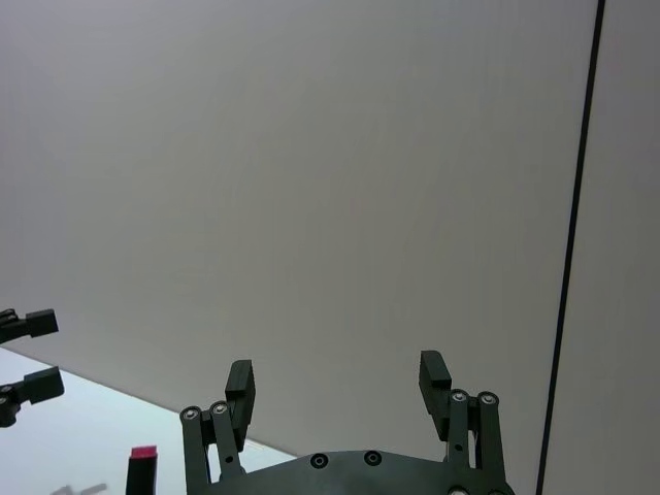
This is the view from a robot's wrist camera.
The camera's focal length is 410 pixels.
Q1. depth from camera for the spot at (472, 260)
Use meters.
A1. about 0.312 m

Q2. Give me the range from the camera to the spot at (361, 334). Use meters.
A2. about 0.373 m

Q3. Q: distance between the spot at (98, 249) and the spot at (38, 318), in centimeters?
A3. about 23.0 cm

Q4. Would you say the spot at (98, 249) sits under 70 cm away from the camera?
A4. yes

